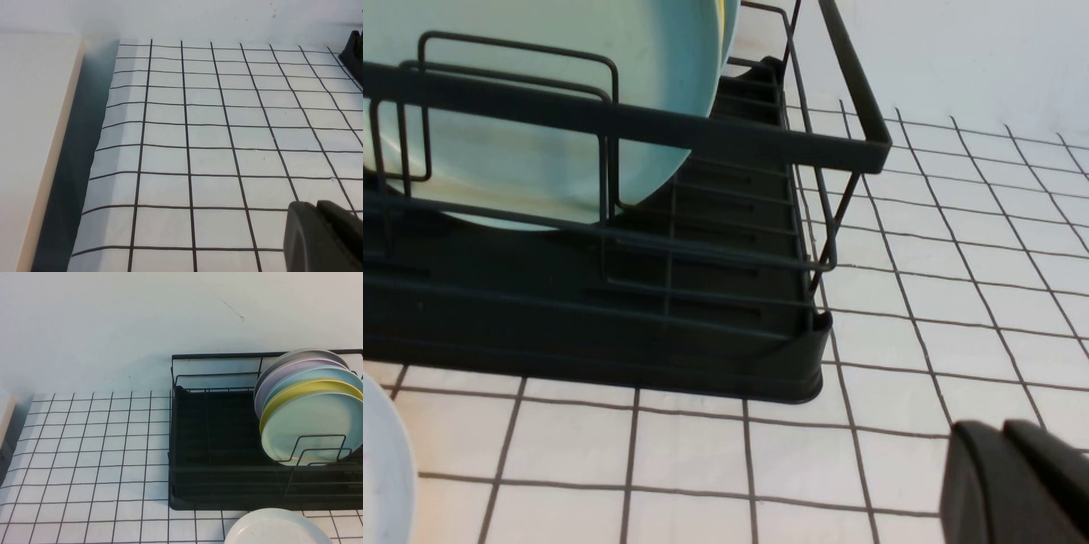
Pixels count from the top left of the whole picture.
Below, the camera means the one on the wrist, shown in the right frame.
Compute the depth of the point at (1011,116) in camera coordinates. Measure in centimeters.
59.7 cm
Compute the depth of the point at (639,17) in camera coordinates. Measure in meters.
0.293 m
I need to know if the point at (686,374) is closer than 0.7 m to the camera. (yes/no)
Yes
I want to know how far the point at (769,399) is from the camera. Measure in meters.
0.317 m
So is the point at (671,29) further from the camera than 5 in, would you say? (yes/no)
Yes
